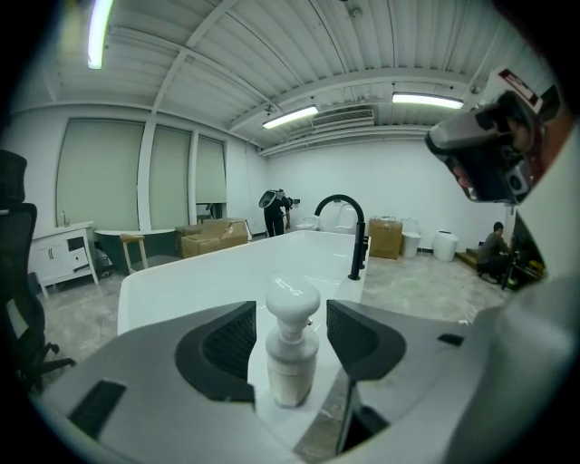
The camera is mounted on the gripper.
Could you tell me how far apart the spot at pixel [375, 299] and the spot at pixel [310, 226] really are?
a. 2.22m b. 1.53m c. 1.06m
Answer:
a. 2.22m
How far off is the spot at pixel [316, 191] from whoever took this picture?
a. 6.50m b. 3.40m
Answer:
b. 3.40m
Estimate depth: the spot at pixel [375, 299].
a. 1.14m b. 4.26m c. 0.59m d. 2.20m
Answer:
a. 1.14m
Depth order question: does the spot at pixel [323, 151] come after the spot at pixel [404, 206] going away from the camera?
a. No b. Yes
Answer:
b. Yes
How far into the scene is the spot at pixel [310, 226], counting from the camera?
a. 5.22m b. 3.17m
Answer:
b. 3.17m
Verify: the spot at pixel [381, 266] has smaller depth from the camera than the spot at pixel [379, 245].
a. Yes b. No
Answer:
a. Yes
